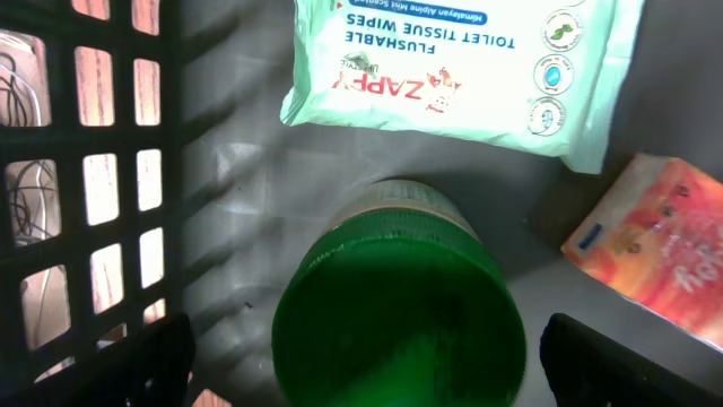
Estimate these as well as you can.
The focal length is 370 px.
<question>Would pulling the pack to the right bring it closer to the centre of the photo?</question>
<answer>no</answer>
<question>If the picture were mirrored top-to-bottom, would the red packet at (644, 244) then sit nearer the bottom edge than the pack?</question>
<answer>no</answer>
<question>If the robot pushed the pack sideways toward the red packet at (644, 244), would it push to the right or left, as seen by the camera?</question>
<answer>right</answer>
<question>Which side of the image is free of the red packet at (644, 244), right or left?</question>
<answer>left</answer>
